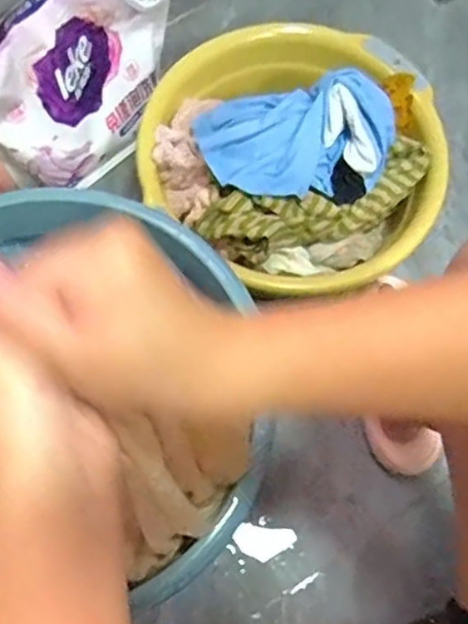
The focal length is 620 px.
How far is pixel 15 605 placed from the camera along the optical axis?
0.679 ft

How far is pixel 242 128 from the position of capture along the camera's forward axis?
2.323 feet

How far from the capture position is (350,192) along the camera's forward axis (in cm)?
76.3

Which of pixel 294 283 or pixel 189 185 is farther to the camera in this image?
pixel 189 185

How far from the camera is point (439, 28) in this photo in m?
1.19

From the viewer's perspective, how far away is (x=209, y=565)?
28.87 inches

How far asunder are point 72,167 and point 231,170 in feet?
0.86

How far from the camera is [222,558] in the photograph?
0.73 m

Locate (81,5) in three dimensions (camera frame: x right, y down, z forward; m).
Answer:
(-0.178, -0.350, 0.743)

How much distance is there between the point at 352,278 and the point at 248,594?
397 millimetres

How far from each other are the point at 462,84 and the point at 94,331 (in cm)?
114.0

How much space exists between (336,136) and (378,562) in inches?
19.63

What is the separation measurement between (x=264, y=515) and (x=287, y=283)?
28.4 cm

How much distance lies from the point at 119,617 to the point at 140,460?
11.1 cm

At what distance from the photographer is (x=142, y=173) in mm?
763

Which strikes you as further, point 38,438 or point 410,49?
point 410,49

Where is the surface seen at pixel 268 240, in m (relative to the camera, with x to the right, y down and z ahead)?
(0.036, -0.076, 0.683)

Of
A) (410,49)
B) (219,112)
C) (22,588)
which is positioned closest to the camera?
(22,588)

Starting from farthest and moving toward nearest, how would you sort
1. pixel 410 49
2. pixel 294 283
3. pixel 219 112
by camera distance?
pixel 410 49, pixel 219 112, pixel 294 283

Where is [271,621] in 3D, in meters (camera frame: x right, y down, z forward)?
(0.045, 0.370, 0.710)

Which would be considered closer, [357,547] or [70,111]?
[357,547]

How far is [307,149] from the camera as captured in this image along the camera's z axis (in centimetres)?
72.7

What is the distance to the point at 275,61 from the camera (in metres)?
0.86
